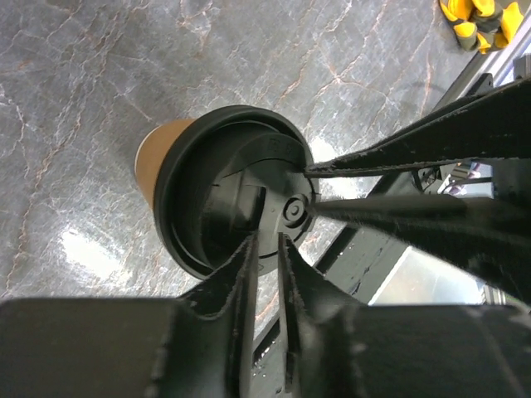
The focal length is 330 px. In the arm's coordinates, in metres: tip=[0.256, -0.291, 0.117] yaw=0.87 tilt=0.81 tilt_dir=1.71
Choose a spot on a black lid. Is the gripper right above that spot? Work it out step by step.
Black lid: at (231, 182)
Going straight down, the gripper lands at: (261, 237)
Gap right in the picture ≈ -0.017 m
Gap up in the picture ≈ 0.030 m
Picture right, in the arm's axes = (cos(yaw), sin(yaw)) = (cos(0.87), sin(0.87)) = (0.645, 0.764)
Picture up, in the arm's axes = (-sin(yaw), cos(yaw)) = (-0.764, 0.645)
Move = gap right × picture right + gap up × picture up = -0.017 × (0.645, 0.764) + 0.030 × (-0.764, 0.645) = (-0.034, 0.006) m
Target = tip + move = (0.256, -0.291) + (-0.034, 0.006) = (0.222, -0.285) m
Length of the move = √((-0.034)² + 0.006²) = 0.035 m
Lined up (within 0.02 m)? 0.035 ≥ 0.02, so no
